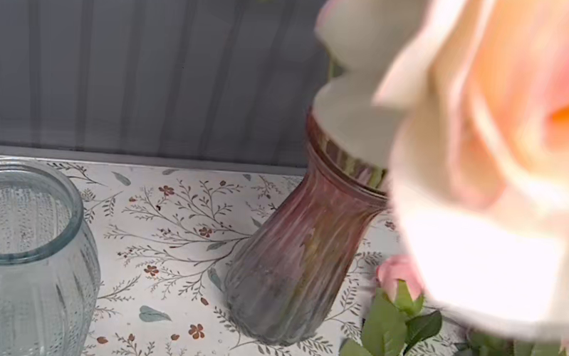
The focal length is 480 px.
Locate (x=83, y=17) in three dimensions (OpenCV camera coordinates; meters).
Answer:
(-0.224, -0.166, 0.520)

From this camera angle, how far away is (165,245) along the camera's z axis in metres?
0.516

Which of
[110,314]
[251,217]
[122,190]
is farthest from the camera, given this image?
[251,217]

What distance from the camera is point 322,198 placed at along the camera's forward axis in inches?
14.89

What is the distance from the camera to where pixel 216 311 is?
47.5 centimetres

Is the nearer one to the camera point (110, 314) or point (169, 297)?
point (110, 314)

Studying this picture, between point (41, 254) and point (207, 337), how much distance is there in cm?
26.1

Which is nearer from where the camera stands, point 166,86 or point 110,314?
point 110,314

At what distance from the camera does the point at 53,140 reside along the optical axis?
0.593m

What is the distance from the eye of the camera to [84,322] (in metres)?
0.262

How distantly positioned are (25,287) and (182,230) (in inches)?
12.93

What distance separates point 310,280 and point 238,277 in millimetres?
65

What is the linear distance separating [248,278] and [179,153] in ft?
0.971

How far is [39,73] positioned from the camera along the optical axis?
1.758 feet

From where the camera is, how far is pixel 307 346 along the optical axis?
0.486m

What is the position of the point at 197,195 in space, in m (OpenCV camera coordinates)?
(-0.111, 0.021, 0.598)

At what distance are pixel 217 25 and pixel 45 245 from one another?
41.0 centimetres

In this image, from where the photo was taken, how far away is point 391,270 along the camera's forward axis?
0.557m

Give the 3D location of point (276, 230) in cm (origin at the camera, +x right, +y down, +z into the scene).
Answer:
(-0.9, 4.1, 40.5)

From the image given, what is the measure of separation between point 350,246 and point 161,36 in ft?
1.057

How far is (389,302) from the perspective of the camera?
1.750 feet

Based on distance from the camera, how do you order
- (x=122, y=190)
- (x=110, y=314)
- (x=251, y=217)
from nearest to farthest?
(x=110, y=314)
(x=122, y=190)
(x=251, y=217)

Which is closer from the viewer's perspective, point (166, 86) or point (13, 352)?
point (13, 352)
